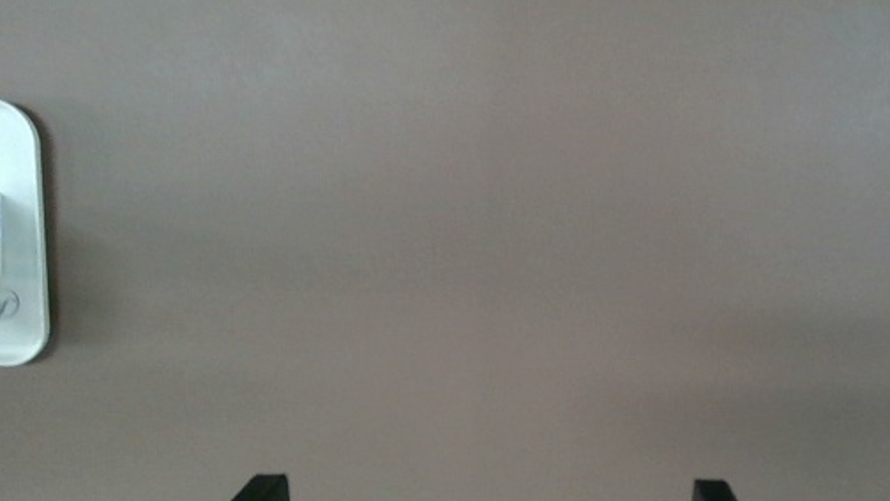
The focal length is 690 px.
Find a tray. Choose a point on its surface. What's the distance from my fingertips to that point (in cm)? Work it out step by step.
Where the fingertips would meet: at (498, 496), depth ≈ 16.4 cm
Tray: at (15, 297), depth ≈ 56.0 cm
Ahead = object depth - fingertip depth = 56.0 - 16.4 = 39.6 cm
Right of the fingertips ≈ -42.6 cm
Down from the fingertips ≈ -1.9 cm
Straight-line distance = √(ahead² + right² + down²) = √(39.6² + (-42.6)² + (-1.9)²) = 58.2 cm
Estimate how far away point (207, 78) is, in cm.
54.2
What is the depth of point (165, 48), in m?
0.539
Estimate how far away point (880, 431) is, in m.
0.579
